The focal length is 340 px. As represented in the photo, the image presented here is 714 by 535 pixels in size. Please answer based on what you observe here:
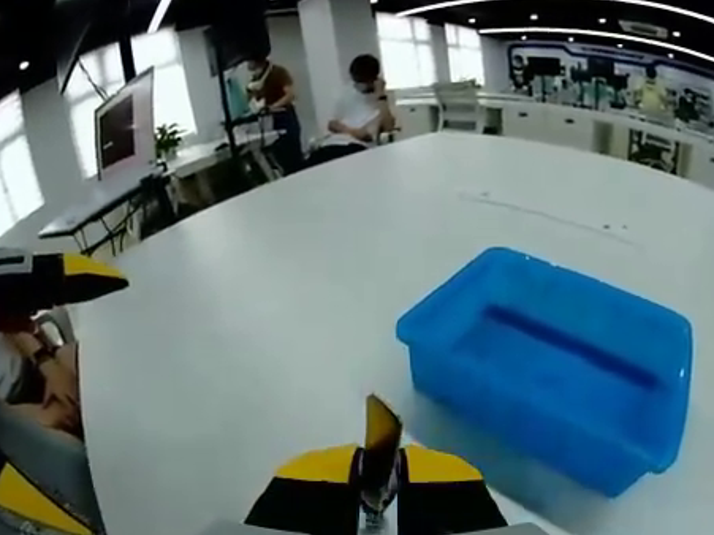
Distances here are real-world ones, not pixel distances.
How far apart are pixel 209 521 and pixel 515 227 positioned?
42.4 cm

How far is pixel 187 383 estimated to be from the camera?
23.6 cm

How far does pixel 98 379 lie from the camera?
249 millimetres

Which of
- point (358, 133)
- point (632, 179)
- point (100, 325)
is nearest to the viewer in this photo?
point (100, 325)

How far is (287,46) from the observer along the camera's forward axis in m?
3.889

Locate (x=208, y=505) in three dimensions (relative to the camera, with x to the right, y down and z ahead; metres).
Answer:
(-0.090, 0.138, 0.146)

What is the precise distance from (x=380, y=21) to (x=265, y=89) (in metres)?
3.480

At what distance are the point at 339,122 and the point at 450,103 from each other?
1.119 metres

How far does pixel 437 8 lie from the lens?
13.446 feet

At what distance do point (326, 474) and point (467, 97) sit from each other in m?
2.966

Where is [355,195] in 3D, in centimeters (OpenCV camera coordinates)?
(-0.3, -12.3, 56.4)

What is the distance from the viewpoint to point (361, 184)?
2.039 feet

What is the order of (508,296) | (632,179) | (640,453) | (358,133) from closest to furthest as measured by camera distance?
(640,453), (508,296), (632,179), (358,133)

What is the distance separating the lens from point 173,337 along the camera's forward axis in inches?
11.49

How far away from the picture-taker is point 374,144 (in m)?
2.085

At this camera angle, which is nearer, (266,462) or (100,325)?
(266,462)

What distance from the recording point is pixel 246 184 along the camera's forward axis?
85.46 inches

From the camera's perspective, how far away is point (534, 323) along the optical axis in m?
0.227

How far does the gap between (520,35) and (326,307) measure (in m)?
6.667

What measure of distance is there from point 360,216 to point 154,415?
36.8 centimetres

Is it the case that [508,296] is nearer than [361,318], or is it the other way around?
[508,296]

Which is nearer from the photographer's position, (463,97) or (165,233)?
(165,233)

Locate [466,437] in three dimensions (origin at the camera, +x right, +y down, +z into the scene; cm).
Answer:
(6.2, 9.8, 16.9)
